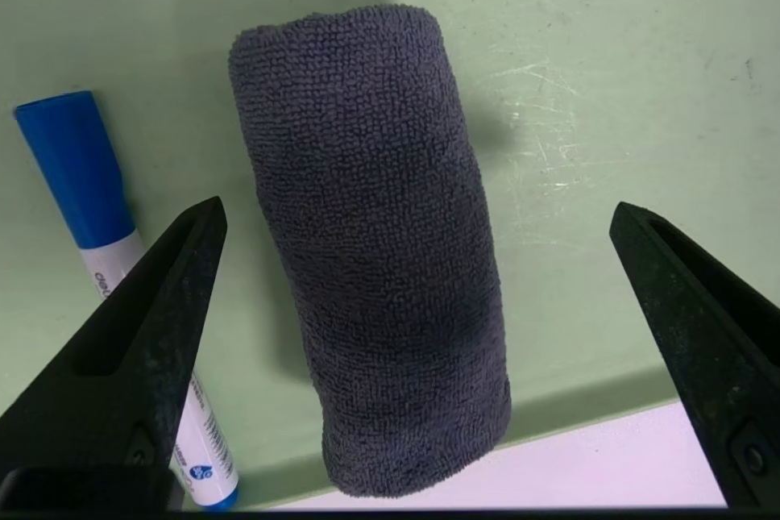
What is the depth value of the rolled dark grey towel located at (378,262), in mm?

112 mm

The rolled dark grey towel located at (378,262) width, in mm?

51 mm

